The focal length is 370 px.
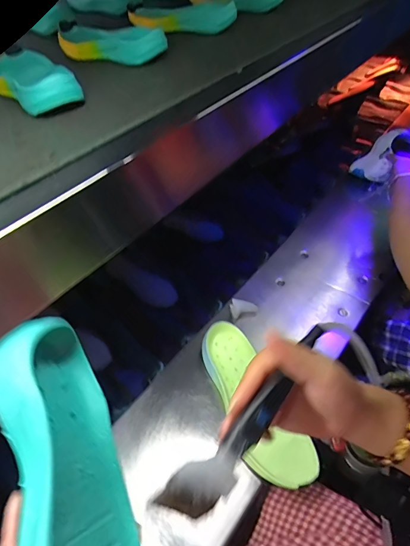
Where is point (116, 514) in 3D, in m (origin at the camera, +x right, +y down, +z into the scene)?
(-0.061, 0.167, 0.255)

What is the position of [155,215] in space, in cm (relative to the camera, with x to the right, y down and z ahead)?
(-10.5, -12.2, 78.1)

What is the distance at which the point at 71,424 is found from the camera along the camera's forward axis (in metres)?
0.261

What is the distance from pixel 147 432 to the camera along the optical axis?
0.603m

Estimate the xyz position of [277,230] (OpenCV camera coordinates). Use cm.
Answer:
(21.5, -12.6, 109.5)

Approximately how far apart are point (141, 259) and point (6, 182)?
1.596ft

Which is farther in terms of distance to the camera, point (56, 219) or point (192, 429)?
point (56, 219)

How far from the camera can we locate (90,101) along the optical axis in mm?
495

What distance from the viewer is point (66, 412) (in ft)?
0.867

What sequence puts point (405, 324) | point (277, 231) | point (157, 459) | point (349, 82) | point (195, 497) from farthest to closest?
point (349, 82) > point (277, 231) > point (405, 324) > point (157, 459) > point (195, 497)

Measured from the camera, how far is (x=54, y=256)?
0.727m

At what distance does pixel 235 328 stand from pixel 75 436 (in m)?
0.446

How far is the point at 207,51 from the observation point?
2.006 feet

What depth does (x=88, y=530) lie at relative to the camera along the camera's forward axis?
0.768 ft

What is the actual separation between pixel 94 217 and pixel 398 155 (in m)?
0.684

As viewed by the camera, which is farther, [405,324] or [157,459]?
[405,324]

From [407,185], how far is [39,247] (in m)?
0.744

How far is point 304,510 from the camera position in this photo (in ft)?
1.748

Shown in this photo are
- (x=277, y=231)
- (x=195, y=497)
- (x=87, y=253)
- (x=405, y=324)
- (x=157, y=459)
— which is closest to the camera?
(x=195, y=497)

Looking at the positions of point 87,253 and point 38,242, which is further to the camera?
point 87,253

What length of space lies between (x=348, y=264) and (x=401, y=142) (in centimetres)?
28.7

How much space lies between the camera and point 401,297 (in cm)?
83.3

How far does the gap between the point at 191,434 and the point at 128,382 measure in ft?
0.853
